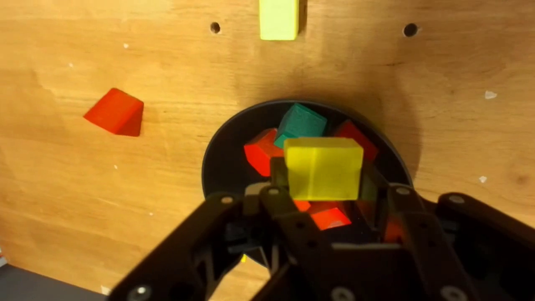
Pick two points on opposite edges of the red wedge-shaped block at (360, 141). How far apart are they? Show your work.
Real size: about 3.8 cm
Edges: (339, 126), (376, 153)
Size in pixels = sqrt((376 - 339)^2 + (153 - 126)^2) = 46 px
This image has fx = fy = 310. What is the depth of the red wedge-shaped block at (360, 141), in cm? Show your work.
Distance = focal length * real size / size in pixels = 310 * 3.8 / 46 = 25.6 cm
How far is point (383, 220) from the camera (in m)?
0.132
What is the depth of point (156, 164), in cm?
36.7
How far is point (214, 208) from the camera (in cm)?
11.1
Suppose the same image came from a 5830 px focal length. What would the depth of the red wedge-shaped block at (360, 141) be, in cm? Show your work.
Distance = focal length * real size / size in pixels = 5830 * 3.8 / 46 = 481.6 cm
